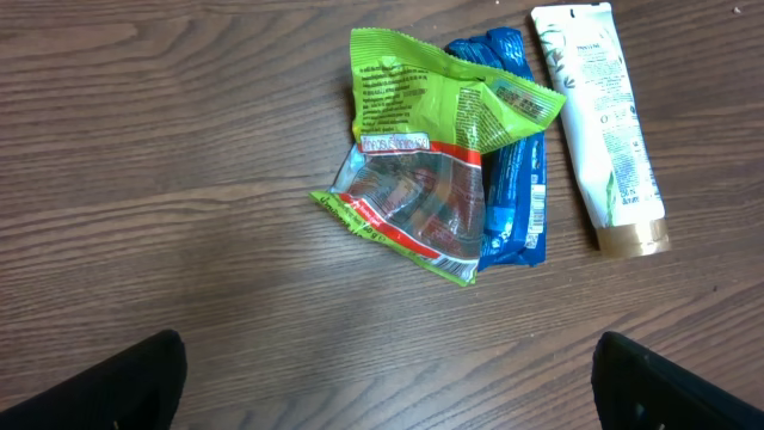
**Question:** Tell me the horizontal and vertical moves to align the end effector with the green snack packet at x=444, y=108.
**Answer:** 3.9 cm right, then 2.5 cm up

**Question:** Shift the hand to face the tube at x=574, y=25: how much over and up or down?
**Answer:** 15.7 cm right, then 7.4 cm up

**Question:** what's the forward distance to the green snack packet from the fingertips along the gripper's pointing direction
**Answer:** 18.2 cm

